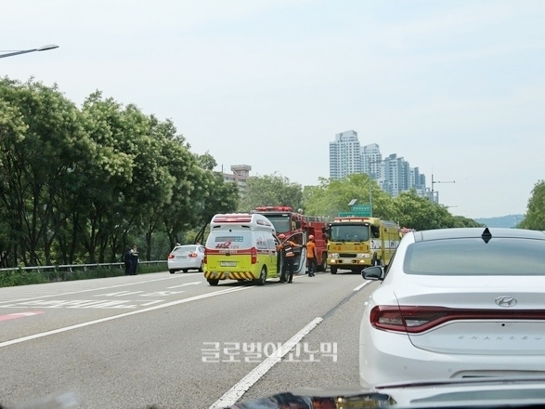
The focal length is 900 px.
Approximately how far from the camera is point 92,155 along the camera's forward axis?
132 feet

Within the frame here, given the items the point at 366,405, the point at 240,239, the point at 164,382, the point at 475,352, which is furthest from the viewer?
the point at 240,239

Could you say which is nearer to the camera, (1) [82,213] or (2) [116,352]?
(2) [116,352]

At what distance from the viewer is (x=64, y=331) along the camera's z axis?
1353cm

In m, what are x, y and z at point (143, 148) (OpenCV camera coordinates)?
(-6.74, -2.93, 46.97)

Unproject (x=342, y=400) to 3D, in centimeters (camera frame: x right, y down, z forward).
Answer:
(28, 80, 367)

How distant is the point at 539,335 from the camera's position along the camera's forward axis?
556 centimetres

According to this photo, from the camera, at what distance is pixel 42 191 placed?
46195mm

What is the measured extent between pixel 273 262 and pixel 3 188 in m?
16.0

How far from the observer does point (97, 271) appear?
4377 centimetres

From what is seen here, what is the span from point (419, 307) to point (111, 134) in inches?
1566

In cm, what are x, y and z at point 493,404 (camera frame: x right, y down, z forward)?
(75, 68, 305)

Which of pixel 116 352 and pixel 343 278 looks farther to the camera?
pixel 343 278

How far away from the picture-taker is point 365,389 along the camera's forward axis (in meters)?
3.98

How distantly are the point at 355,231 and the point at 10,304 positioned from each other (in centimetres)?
2304

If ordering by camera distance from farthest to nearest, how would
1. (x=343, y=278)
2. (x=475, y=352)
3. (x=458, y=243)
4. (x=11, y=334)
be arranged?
(x=343, y=278)
(x=11, y=334)
(x=458, y=243)
(x=475, y=352)

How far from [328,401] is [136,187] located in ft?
144

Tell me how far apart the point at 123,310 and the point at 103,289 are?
9.46 m

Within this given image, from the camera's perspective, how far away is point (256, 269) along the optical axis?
2672 centimetres

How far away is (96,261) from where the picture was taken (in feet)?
186

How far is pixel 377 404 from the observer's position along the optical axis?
11.4 feet

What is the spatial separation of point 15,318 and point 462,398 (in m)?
14.0

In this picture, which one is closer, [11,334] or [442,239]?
[442,239]
